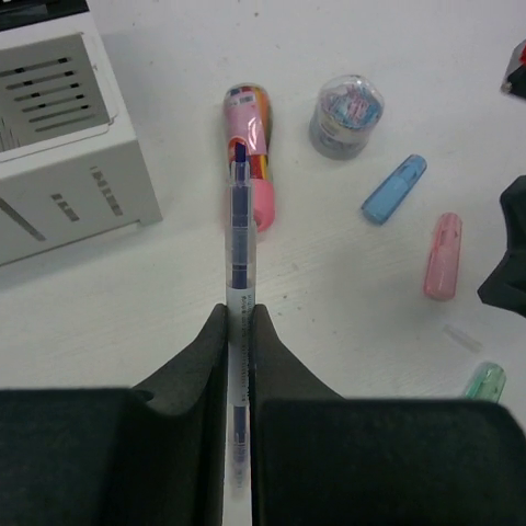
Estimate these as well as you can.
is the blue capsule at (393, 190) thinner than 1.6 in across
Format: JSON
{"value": true}
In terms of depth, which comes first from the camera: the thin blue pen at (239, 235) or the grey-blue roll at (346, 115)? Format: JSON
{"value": "thin blue pen"}
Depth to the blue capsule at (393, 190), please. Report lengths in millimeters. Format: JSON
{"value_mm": 397}
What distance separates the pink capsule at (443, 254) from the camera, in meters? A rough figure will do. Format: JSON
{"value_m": 0.38}
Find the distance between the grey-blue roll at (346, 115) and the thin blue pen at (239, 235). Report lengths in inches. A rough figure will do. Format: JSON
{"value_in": 11}
